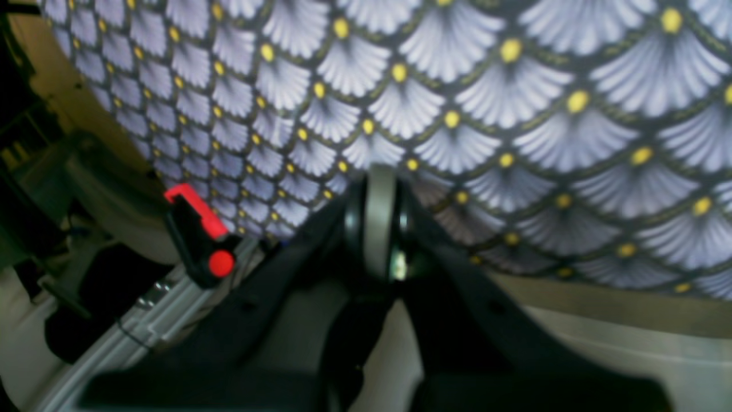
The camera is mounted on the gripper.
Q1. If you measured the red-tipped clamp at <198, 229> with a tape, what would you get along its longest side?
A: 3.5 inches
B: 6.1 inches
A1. A

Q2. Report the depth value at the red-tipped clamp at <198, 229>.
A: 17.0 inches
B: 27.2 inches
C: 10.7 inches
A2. C

